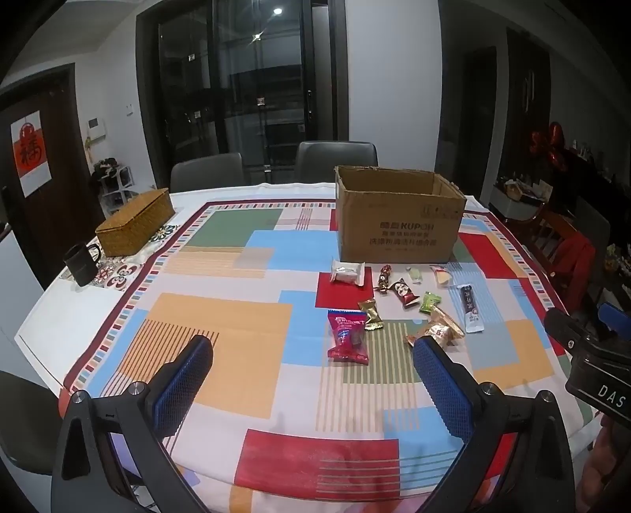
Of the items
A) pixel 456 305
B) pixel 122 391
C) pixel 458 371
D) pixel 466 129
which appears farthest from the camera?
pixel 466 129

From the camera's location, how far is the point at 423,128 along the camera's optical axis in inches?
47.85

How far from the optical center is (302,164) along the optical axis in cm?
103.2

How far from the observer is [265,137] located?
4.904 feet

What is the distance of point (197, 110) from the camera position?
1384 millimetres

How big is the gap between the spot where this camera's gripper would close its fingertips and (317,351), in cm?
20.0

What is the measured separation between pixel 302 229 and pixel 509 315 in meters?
0.485

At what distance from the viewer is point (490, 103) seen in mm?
1717

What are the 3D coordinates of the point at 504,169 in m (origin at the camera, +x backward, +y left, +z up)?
(-1.808, -2.043, 1.053)

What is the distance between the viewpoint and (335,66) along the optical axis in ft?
3.474

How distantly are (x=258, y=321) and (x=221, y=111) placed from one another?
1.676 metres

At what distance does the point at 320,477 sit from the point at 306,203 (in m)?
0.651

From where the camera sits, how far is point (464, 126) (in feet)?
8.088

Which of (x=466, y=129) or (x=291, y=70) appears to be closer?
(x=291, y=70)

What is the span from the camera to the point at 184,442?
205 millimetres

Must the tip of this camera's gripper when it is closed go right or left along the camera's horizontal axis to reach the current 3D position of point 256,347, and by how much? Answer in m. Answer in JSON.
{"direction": "left", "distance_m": 0.079}

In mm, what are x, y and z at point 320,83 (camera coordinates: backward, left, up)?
(-1207, -50, 1165)

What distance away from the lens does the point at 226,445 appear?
0.210 metres

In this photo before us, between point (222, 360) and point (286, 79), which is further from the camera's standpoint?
point (286, 79)

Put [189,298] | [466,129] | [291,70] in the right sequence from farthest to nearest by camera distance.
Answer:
[466,129]
[291,70]
[189,298]

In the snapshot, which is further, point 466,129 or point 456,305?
point 466,129

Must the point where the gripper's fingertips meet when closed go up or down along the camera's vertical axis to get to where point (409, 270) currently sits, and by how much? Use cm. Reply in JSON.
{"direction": "up", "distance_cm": 3.1}

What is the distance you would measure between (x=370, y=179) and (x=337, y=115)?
1074 millimetres

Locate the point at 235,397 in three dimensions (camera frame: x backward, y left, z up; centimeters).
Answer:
(-26.1, 9.5, -16.0)

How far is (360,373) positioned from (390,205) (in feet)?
0.854

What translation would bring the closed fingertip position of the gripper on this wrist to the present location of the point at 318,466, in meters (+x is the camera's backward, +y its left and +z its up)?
(-0.064, -0.007, -0.175)

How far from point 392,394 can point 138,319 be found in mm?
434
